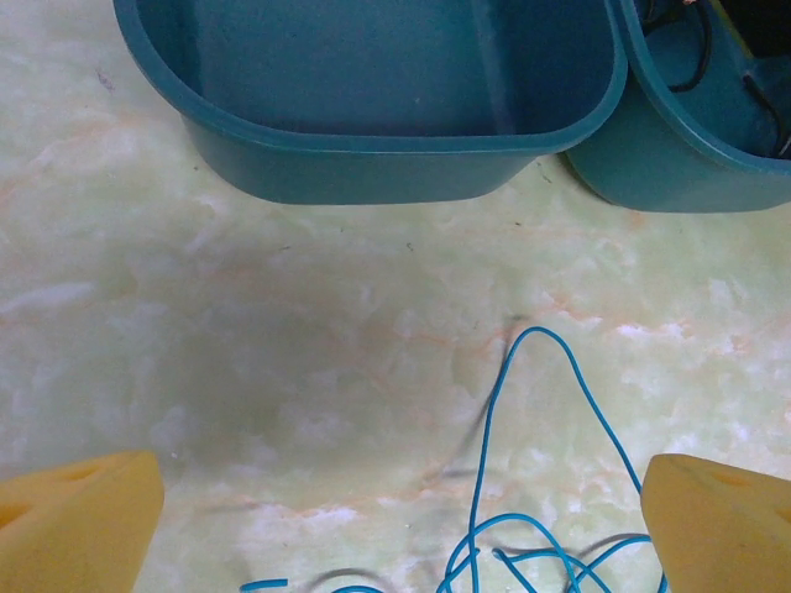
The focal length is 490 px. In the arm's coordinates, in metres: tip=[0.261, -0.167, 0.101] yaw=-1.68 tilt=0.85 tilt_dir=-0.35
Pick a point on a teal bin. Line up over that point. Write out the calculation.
Teal bin: at (328, 101)
Spot straight below the gripper: (337, 447)
Offset right in the picture ≈ -0.013 m
Offset up in the picture ≈ 0.140 m
Picture right, in the arm's axes = (cos(yaw), sin(yaw)) = (cos(-1.68), sin(-1.68)) = (-0.109, -0.994)
Picture up, in the arm's axes = (-sin(yaw), cos(yaw)) = (0.994, -0.109)
Move = offset right * picture right + offset up * picture up = -0.013 * (-0.109, -0.994) + 0.140 * (0.994, -0.109) = (0.141, -0.002) m
Goal = tip + move = (0.261, -0.167) + (0.141, -0.002) = (0.402, -0.169) m
Length of the move = sqrt(0.141^2 + (-0.002)^2) = 0.141 m
Lined up already (within 0.02 m)? 0.141 >= 0.02, so no
